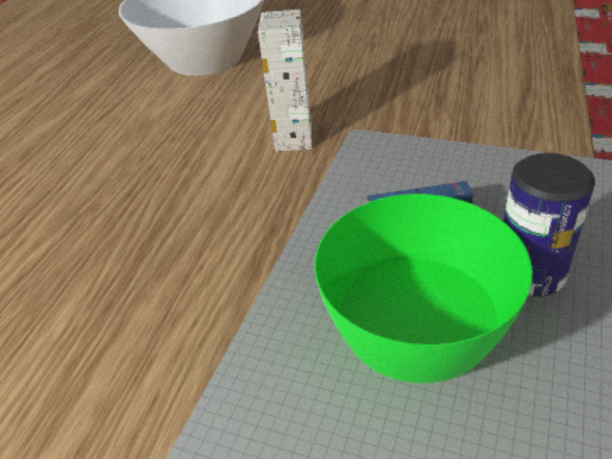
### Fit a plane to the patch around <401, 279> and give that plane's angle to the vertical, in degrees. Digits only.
90

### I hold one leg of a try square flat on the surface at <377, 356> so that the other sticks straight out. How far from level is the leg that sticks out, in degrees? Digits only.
15

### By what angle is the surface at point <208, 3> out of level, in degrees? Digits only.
61

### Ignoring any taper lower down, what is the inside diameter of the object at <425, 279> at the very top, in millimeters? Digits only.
175

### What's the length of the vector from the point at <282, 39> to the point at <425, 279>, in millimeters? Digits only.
318

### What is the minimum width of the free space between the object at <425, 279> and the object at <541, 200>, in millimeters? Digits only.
5

